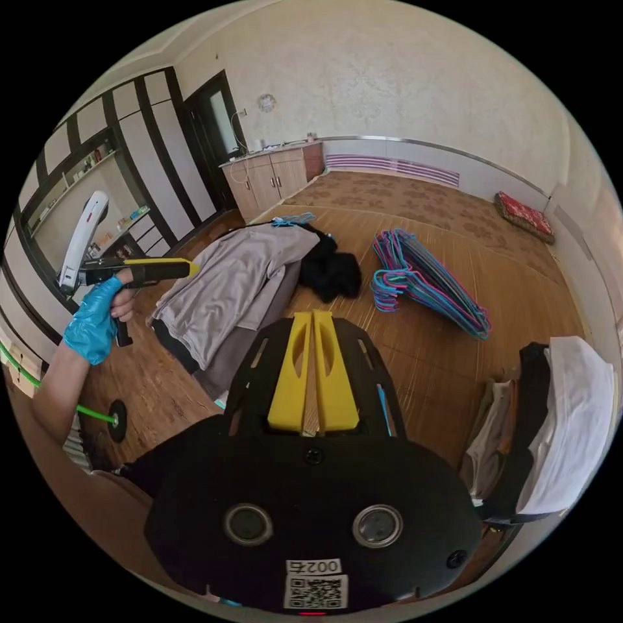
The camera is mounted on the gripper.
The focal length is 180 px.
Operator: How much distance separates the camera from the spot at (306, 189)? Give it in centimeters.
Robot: The spot at (306, 189) is at a depth of 138.7 centimeters.
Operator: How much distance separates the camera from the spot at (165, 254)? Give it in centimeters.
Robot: The spot at (165, 254) is at a depth of 231.6 centimeters.
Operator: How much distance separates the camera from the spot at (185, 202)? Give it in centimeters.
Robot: The spot at (185, 202) is at a depth of 227.8 centimeters.
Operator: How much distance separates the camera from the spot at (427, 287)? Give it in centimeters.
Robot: The spot at (427, 287) is at a depth of 44.1 centimeters.
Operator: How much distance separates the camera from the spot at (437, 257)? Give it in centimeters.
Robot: The spot at (437, 257) is at a depth of 66.4 centimeters.
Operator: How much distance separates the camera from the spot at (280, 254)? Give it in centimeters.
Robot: The spot at (280, 254) is at a depth of 70.2 centimeters.
